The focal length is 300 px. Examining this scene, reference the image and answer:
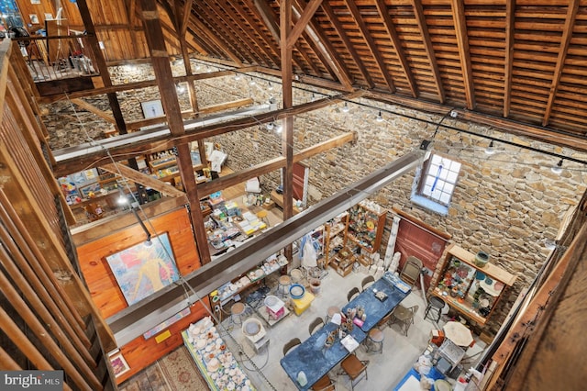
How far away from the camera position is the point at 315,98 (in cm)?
894

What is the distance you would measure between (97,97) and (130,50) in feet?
7.32

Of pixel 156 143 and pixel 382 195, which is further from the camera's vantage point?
pixel 382 195

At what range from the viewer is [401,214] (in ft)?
26.0

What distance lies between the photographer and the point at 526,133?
533 cm

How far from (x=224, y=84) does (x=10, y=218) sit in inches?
492

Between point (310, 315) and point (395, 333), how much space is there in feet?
6.88

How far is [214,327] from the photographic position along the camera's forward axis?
6.48m

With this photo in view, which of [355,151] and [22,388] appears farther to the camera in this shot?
[355,151]

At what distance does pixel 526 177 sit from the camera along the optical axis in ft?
18.6

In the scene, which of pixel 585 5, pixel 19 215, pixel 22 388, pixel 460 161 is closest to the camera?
pixel 22 388

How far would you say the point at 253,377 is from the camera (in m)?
6.20

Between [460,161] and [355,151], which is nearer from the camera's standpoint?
[460,161]

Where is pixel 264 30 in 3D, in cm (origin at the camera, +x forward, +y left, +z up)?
(753, 74, 420)

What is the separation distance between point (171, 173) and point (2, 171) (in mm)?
9915

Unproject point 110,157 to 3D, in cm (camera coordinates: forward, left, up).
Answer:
(433, 268, 56)

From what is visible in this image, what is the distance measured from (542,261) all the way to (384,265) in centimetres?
371

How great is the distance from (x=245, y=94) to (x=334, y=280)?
25.7 feet

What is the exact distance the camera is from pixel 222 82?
12617mm

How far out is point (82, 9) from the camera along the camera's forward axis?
20.5ft

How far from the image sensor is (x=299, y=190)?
413 inches

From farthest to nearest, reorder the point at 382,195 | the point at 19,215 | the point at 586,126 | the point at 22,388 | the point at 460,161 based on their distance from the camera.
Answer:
the point at 382,195 → the point at 460,161 → the point at 586,126 → the point at 19,215 → the point at 22,388

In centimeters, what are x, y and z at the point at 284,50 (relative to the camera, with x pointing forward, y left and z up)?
(573, 17, 282)
